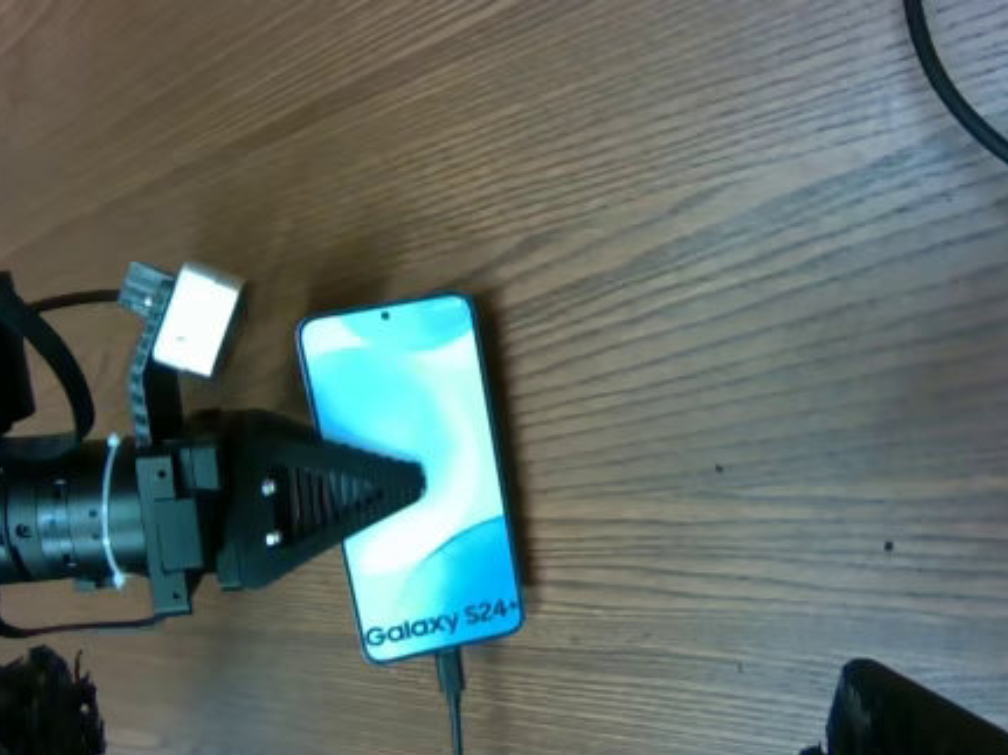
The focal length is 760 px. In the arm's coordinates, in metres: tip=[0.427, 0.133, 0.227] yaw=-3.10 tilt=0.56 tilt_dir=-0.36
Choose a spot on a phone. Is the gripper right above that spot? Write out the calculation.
Phone: pixel (391, 354)
Where the gripper would land: (771, 396)
Error right in the image ≈ -0.152 m
Error up in the image ≈ 0.009 m
Image right, in the arm's axes = (cos(yaw), sin(yaw)) = (cos(-3.10), sin(-3.10)) = (-0.999, -0.042)
Image up, in the arm's axes = (-sin(yaw), cos(yaw)) = (0.042, -0.999)
Move = error right × image right + error up × image up = -0.152 × (-0.999, -0.042) + 0.009 × (0.042, -0.999) = (0.152, -0.003) m
Target = tip + move = (0.427, 0.133) + (0.152, -0.003) = (0.579, 0.130) m
Distance to move = √(0.152² + (-0.003)²) = 0.152 m
Lined up (within 0.02 m)? 0.152 ≥ 0.02, so no
